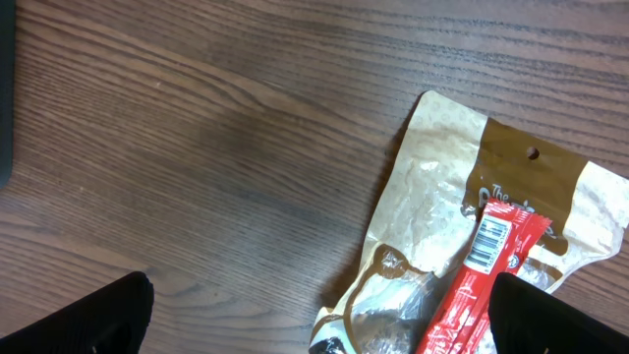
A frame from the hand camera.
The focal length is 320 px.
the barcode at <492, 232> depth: 17.8 centimetres
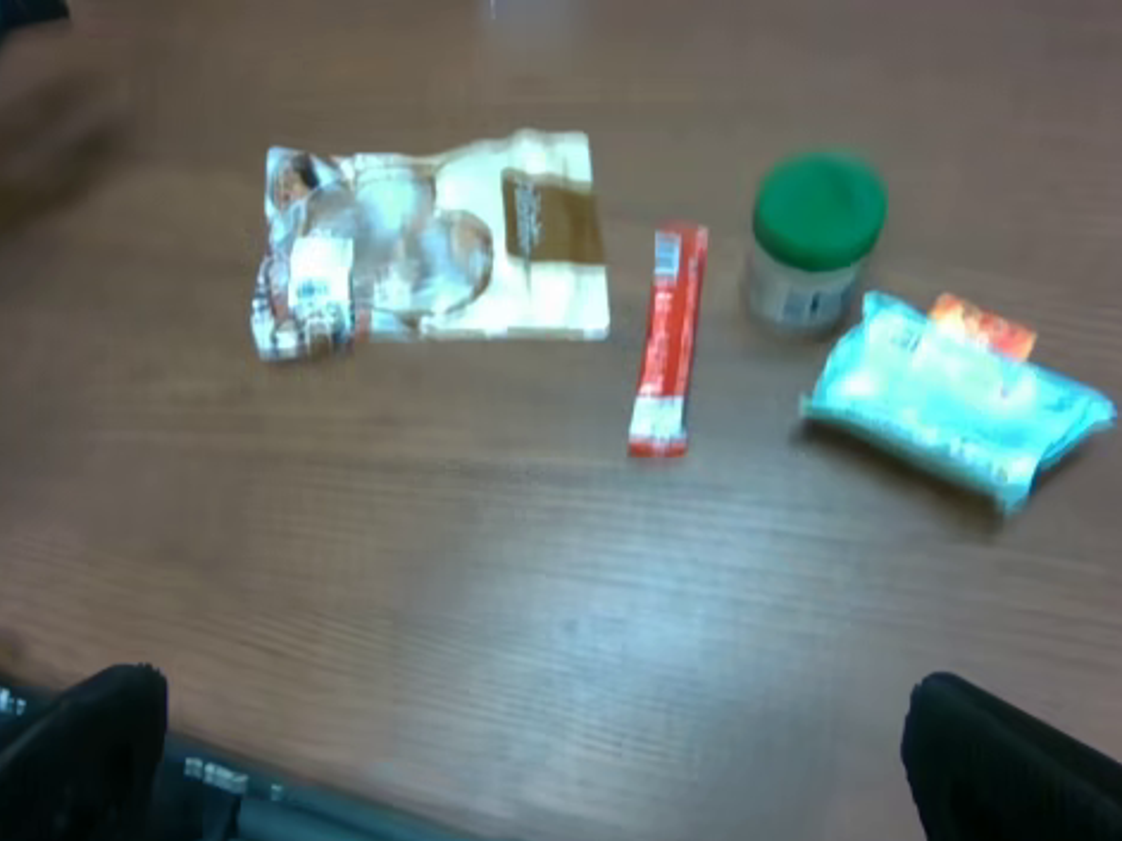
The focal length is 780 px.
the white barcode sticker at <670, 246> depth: 49.2 centimetres
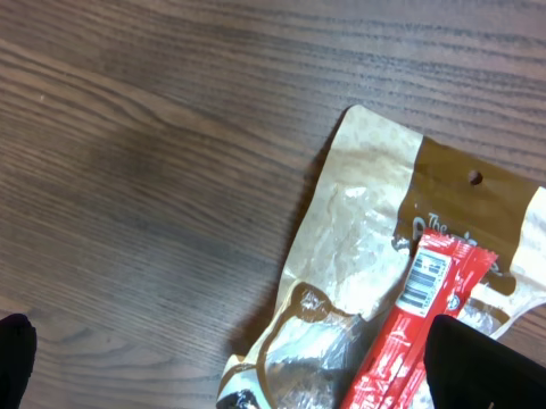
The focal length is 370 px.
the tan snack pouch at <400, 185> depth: 19.4 centimetres
